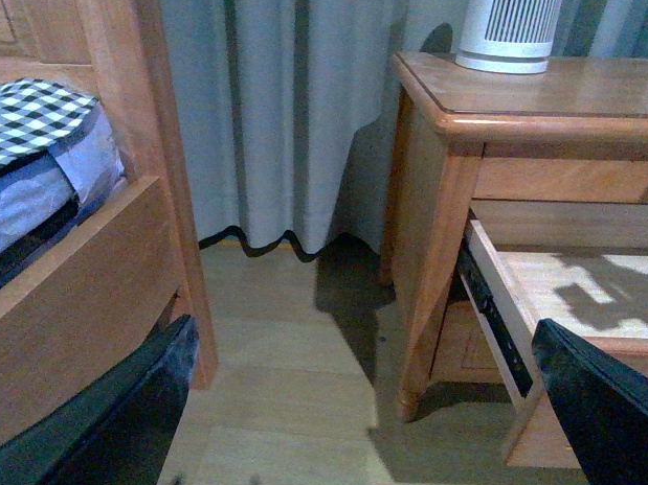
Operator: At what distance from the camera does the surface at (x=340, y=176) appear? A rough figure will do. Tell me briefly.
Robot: 93 cm, roughly.
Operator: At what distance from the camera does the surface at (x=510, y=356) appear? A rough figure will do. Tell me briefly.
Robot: Roughly 34 cm from the viewpoint.
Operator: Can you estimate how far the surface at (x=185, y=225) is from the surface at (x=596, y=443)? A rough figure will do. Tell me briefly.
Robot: Straight line: 54 cm.
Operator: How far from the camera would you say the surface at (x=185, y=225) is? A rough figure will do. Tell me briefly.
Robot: The camera is 56 cm from the surface at (x=185, y=225).
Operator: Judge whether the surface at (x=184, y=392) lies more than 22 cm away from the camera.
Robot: no
